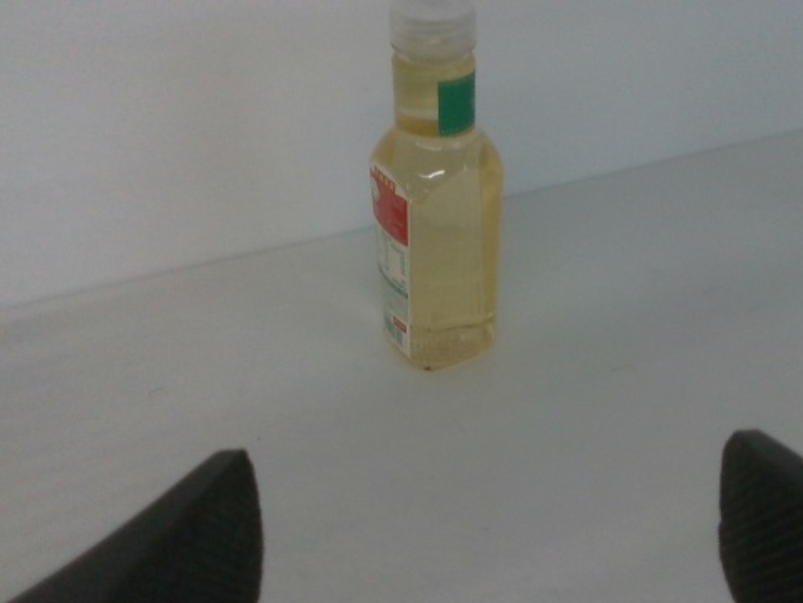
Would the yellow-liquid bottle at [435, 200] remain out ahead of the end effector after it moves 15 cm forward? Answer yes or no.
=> yes
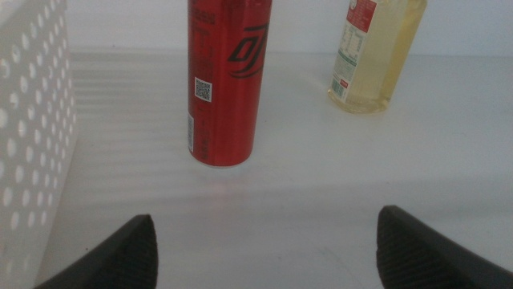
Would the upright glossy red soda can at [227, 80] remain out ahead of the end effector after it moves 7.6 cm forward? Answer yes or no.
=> yes
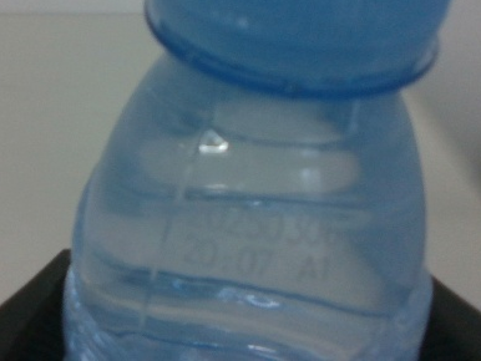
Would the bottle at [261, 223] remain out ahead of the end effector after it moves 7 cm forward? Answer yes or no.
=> yes
